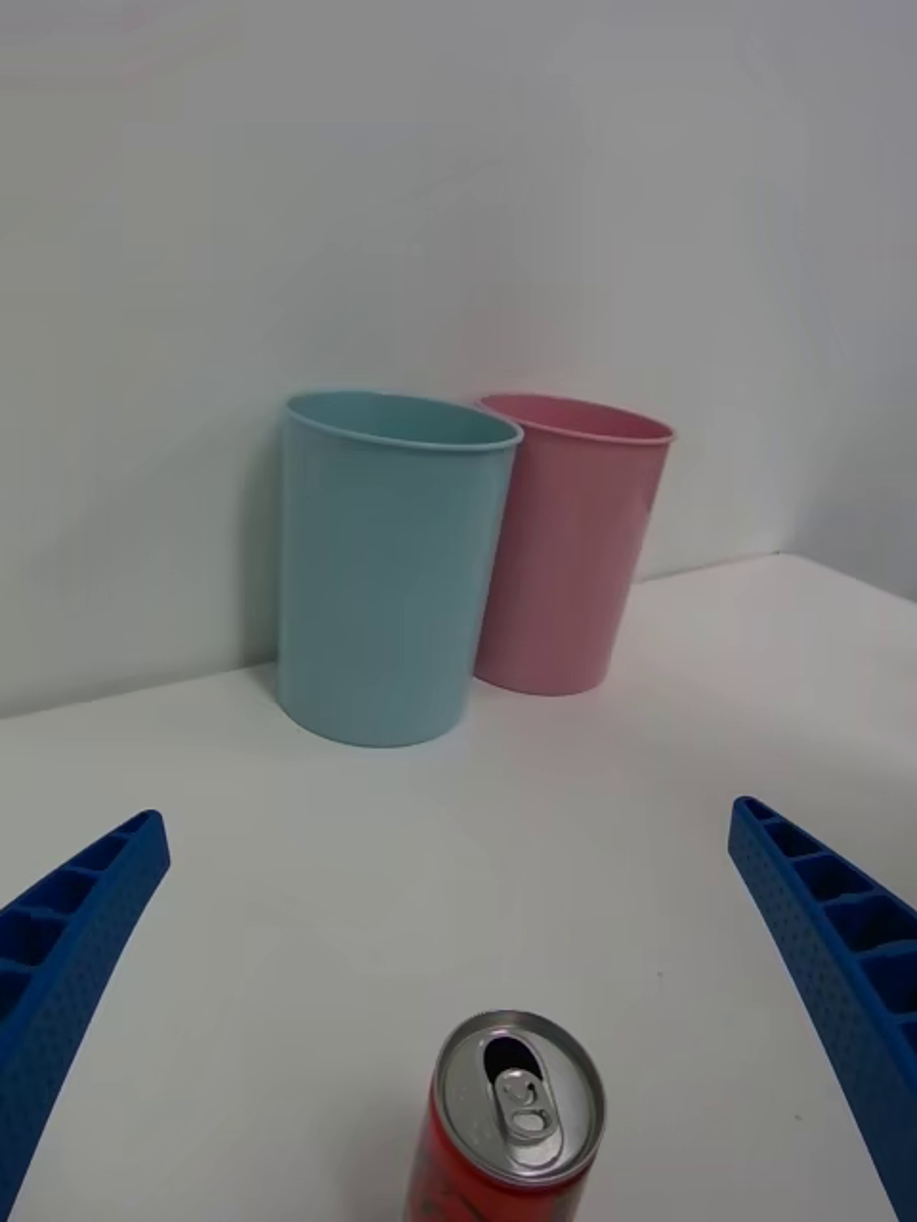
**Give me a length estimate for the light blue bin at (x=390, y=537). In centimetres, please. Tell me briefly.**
I'd say 26.6 cm.

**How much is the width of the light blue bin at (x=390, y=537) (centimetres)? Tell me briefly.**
Around 14.4 cm across.

